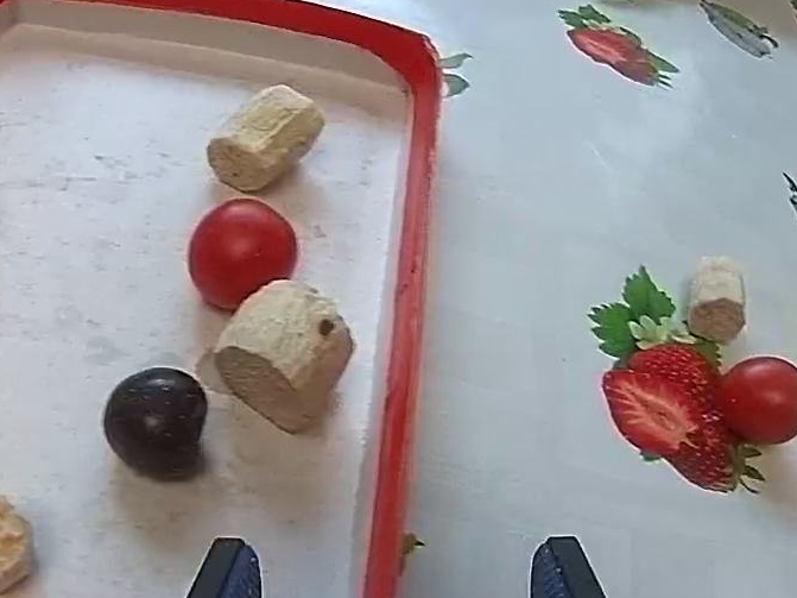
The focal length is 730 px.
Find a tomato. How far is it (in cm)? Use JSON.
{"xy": [244, 255], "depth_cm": 20.2}
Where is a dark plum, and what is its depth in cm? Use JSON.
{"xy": [155, 423], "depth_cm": 16.9}
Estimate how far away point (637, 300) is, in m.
0.271
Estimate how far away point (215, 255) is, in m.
0.201
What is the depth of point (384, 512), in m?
0.170
